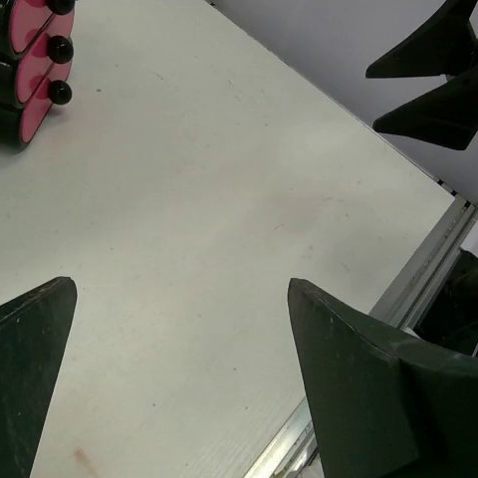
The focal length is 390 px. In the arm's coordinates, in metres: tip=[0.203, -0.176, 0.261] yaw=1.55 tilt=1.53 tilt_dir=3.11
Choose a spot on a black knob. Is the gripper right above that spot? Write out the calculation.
Black knob: at (60, 94)
Where the gripper would land: (111, 425)
Offset right in the picture ≈ -0.118 m
Offset up in the picture ≈ 0.362 m
Picture right, in the arm's axes = (cos(yaw), sin(yaw)) = (cos(1.55), sin(1.55)) = (0.021, 1.000)
Picture up, in the arm's axes = (-sin(yaw), cos(yaw)) = (-1.000, 0.021)
Move = offset right × picture right + offset up × picture up = -0.118 × (0.021, 1.000) + 0.362 × (-1.000, 0.021) = (-0.364, -0.110) m
Goal = tip + move = (0.203, -0.176) + (-0.364, -0.110) = (-0.161, -0.286) m
Distance to move = √((-0.364)² + (-0.110)²) = 0.380 m
Lined up (within 0.02 m)? 0.380 ≥ 0.02, so no
